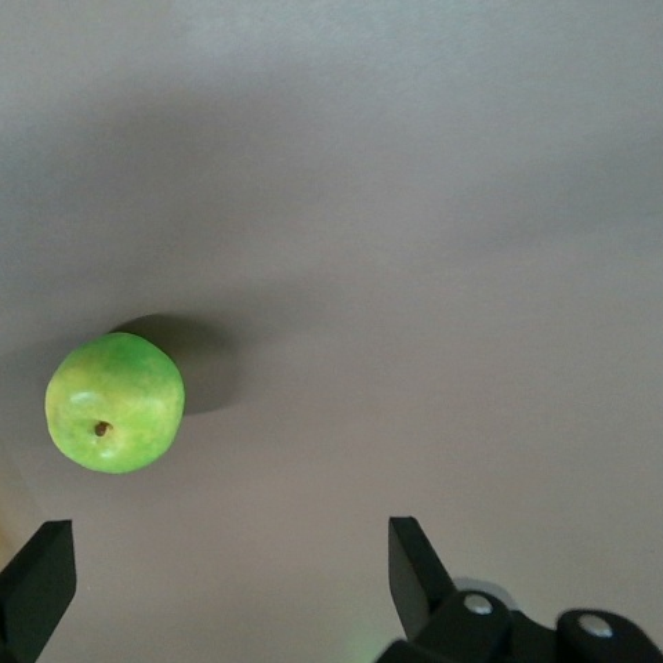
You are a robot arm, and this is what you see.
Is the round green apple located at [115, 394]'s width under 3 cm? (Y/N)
N

